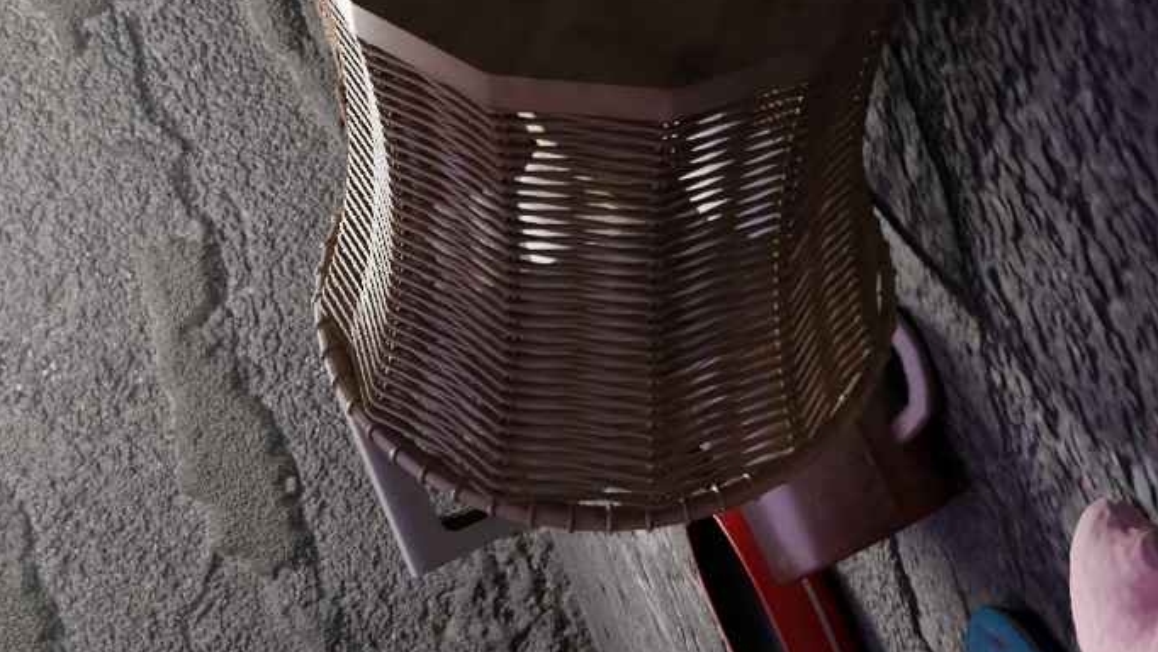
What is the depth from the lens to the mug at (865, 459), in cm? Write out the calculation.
Opposite edges: (935, 377), (763, 572)
Real span across the view ~ 11.5 cm
Span in the image = sqrt((935 - 763)**2 + (572 - 377)**2) = 260 px
Focal length ~ 1560 px
Distance = focal length * real span / span in the image = 1560 * 11.5 / 260 = 69.0 cm
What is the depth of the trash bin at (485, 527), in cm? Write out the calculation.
Opposite edges: (318, 318), (756, 493)
Real span across the view ~ 25.2 cm
Span in the image = sqrt((756 - 318)**2 + (493 - 318)**2) = 472 px
Distance = focal length * real span / span in the image = 1560 * 25.2 / 472 = 83.3 cm
